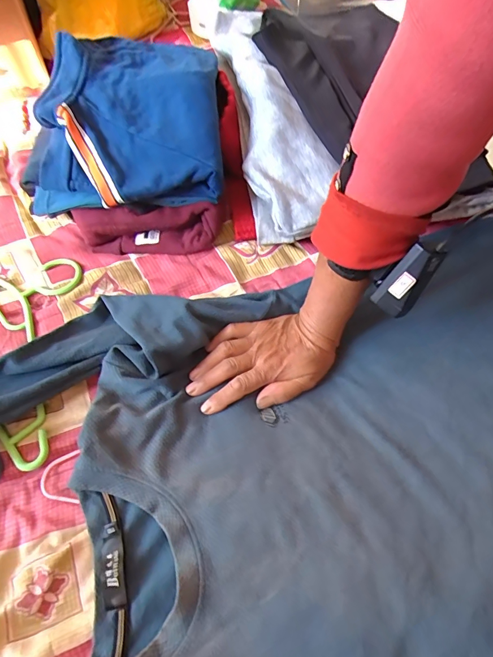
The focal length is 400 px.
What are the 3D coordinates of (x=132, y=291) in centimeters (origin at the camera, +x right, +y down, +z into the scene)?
(-14.1, -4.6, 48.7)

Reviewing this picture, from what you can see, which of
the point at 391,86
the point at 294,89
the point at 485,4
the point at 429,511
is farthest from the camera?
the point at 294,89

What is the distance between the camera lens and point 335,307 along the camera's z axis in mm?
397

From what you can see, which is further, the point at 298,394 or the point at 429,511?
the point at 298,394

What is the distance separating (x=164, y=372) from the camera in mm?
417

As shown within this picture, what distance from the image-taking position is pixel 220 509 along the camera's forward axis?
1.161ft

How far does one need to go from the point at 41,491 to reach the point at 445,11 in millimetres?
464

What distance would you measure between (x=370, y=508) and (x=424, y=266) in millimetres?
216

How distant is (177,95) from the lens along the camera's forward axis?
520mm

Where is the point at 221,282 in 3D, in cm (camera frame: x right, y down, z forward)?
(-3.1, -5.7, 50.0)

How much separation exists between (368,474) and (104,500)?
24.3cm

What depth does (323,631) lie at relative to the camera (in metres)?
0.307

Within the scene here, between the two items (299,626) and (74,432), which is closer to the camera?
(299,626)

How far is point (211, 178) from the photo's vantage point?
47.4 centimetres

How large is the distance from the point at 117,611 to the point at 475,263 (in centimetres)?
52.3

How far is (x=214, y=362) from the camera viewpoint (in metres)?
0.428

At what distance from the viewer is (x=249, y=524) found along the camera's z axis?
34.5 cm

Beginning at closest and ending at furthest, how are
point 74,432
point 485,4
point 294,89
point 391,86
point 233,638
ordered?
point 485,4 → point 391,86 → point 233,638 → point 74,432 → point 294,89

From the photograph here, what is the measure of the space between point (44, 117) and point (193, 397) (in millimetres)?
392

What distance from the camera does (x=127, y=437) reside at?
37.9 cm

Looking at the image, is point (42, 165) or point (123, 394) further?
point (42, 165)

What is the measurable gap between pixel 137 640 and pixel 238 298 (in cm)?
32.8

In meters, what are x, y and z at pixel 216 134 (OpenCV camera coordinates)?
(-0.038, -0.245, 0.500)
